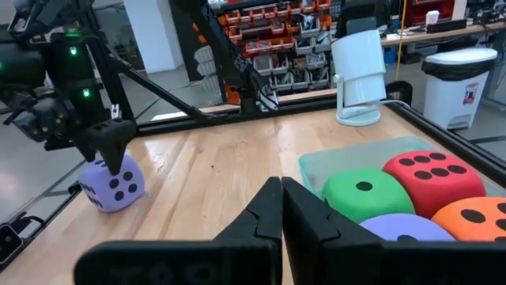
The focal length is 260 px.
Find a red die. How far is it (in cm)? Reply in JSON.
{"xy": [439, 181], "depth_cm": 26.7}
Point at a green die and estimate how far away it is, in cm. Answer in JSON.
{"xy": [364, 193], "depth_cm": 27.6}
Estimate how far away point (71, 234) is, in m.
0.410
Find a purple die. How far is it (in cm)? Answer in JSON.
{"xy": [113, 191], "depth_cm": 42.2}
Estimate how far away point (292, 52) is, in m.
2.189
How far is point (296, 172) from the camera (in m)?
0.473
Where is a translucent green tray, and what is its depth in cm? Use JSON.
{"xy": [369, 154], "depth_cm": 46.7}
